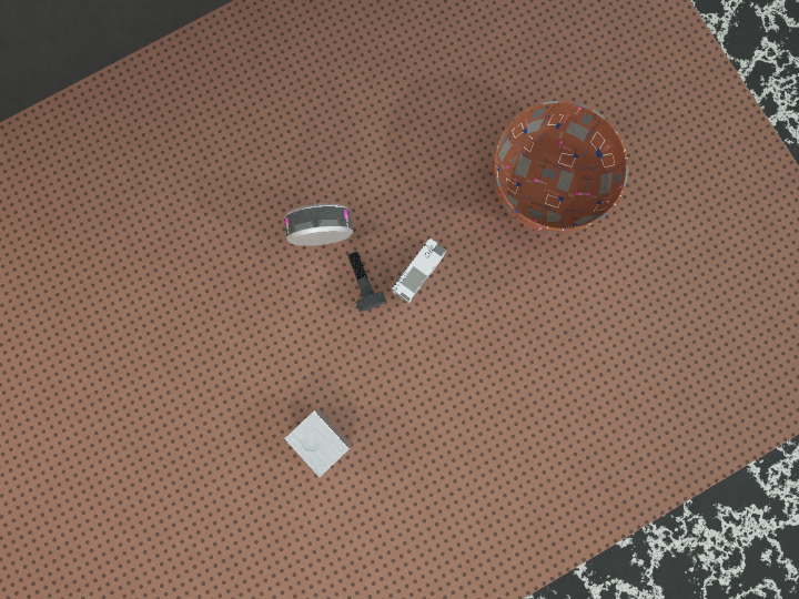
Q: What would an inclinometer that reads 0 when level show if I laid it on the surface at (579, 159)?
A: 47°.
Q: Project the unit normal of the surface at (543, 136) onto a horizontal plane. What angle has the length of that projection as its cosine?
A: 39°.
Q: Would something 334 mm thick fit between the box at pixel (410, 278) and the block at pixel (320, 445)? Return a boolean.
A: False
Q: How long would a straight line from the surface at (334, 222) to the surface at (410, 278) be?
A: 118 mm.
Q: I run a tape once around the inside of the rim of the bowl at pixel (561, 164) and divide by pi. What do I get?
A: 161 mm.
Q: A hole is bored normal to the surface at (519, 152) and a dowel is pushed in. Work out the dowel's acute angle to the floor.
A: 43°.
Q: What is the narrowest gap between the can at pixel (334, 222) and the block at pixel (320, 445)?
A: 216 mm.
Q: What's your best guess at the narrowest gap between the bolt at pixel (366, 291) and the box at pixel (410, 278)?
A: 13 mm.
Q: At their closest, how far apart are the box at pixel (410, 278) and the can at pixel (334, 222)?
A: 86 mm.
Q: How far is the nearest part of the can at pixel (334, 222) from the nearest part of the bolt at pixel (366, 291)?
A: 21 mm.
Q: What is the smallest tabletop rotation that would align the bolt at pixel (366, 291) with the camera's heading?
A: 20°.
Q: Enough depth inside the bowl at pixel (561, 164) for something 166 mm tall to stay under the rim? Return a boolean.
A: False
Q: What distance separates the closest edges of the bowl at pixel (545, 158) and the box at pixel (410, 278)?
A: 92 mm.
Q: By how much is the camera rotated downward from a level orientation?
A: 84°.
